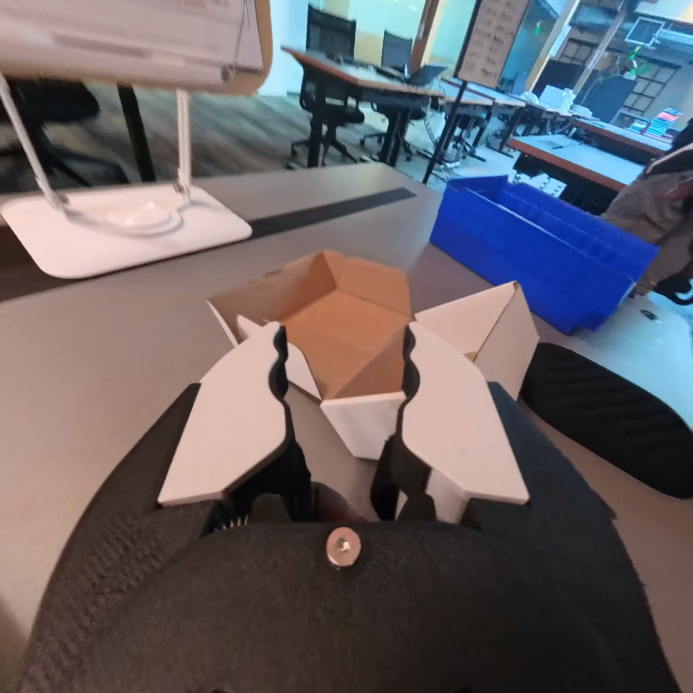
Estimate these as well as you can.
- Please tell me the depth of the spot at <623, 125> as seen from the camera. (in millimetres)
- 4626 mm
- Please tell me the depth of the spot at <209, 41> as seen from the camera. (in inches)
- 11.1 in
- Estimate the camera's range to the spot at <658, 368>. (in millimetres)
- 410 mm
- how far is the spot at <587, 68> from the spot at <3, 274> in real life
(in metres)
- 7.599 m
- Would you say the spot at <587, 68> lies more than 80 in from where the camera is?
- yes
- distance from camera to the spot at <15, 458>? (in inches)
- 7.0 in
